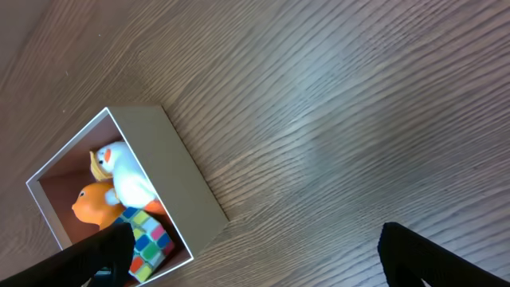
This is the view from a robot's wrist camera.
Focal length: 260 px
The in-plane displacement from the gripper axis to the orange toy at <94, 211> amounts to 22 cm left and 16 cm down.
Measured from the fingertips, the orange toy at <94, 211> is 34 cm away.
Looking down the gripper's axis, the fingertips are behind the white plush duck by 21 cm.
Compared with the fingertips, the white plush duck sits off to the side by 17 cm left.
